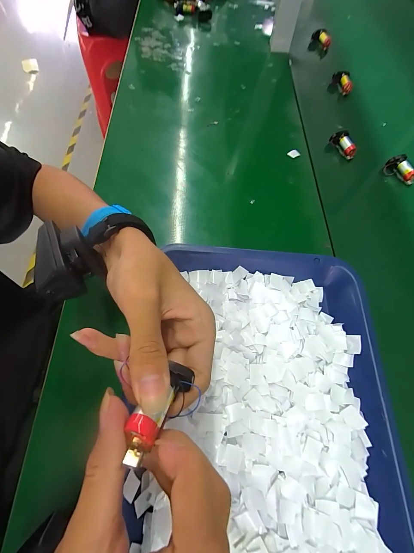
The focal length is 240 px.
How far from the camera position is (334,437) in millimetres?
233

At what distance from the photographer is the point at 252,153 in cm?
42.6

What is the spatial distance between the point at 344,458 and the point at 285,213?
1.074 feet

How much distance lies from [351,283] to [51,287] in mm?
304

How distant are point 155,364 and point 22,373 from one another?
229 mm

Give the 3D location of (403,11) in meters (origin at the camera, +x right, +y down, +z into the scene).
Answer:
(0.562, -0.757, 0.693)

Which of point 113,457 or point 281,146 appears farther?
point 281,146

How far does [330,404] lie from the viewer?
0.25 m

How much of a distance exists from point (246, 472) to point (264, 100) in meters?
0.59

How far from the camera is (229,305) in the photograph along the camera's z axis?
0.913 ft

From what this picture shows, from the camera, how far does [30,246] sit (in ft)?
1.07

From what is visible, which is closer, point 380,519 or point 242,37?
point 380,519

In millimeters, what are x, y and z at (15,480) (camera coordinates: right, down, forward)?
(-191, 203, 241)

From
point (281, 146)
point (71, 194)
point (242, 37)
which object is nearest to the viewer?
point (71, 194)

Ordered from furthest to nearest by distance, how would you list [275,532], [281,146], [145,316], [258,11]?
[258,11]
[281,146]
[275,532]
[145,316]

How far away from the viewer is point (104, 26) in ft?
3.13

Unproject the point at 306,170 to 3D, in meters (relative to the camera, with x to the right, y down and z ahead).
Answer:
(0.161, -0.170, 0.390)

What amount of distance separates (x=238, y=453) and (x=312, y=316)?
16.3 cm

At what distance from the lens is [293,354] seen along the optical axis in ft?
0.86

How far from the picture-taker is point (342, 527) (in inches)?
8.05

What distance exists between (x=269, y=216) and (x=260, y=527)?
384 millimetres

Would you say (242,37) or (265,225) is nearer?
(265,225)

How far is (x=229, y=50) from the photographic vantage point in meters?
0.54
